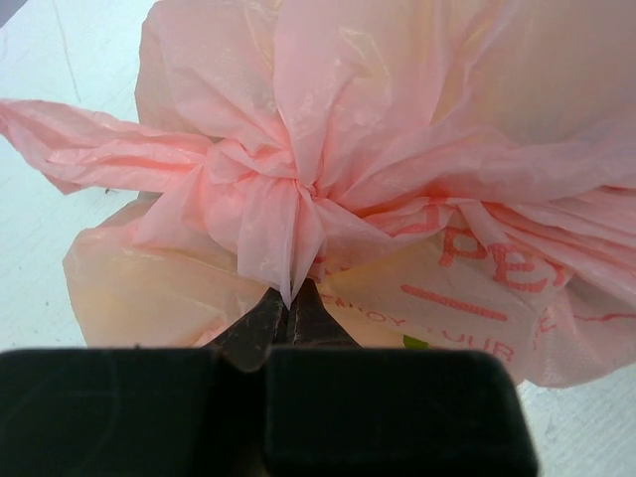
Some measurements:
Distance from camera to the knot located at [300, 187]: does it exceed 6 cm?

Yes.

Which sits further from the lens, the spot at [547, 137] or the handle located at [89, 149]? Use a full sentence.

Of the handle located at [89, 149] and the spot at [547, 137], the more distant from the viewpoint is the handle located at [89, 149].

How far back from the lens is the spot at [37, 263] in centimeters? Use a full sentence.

The camera is separated from the spot at [37, 263] by 27.4 cm.

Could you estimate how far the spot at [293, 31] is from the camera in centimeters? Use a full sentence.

The spot at [293, 31] lies at roughly 11.2 cm from the camera.

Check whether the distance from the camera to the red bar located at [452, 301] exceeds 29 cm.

No.

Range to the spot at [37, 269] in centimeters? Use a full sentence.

Seen from the camera, the spot at [37, 269] lies at a depth of 27.3 cm.

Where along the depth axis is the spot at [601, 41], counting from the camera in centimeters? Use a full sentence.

The depth of the spot at [601, 41] is 10.6 cm.

